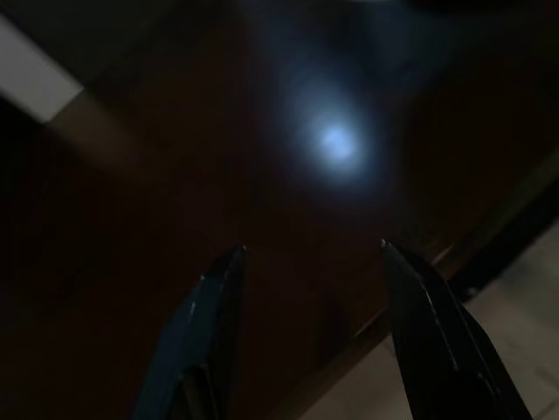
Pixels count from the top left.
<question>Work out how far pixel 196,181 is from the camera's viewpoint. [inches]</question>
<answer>11.2</answer>
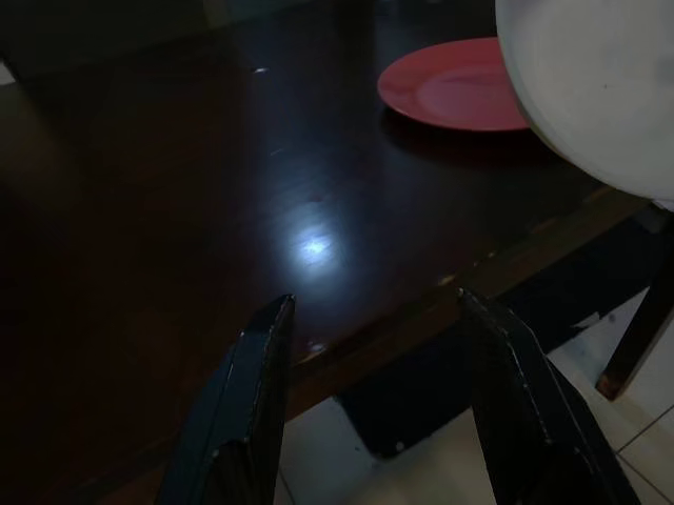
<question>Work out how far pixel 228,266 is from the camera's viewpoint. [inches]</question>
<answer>9.7</answer>
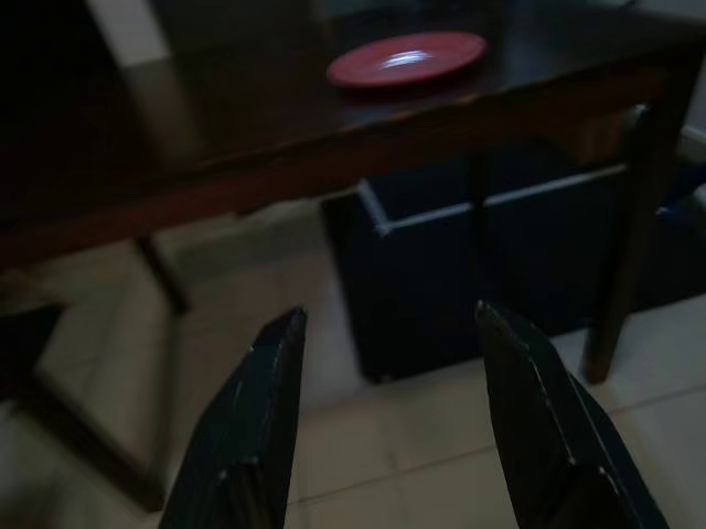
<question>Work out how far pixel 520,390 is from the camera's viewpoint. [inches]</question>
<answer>3.3</answer>
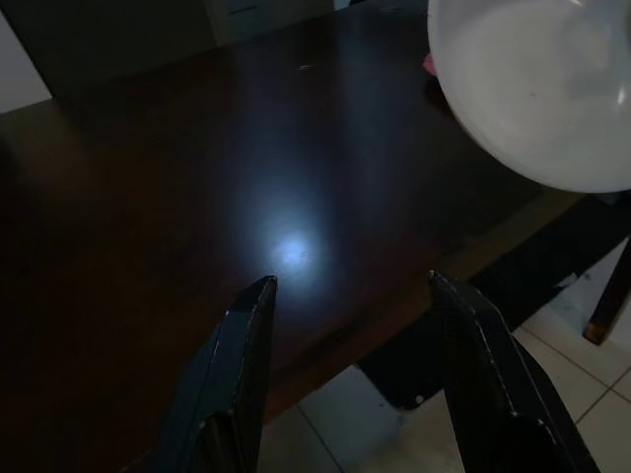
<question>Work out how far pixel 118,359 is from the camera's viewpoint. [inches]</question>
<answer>9.4</answer>
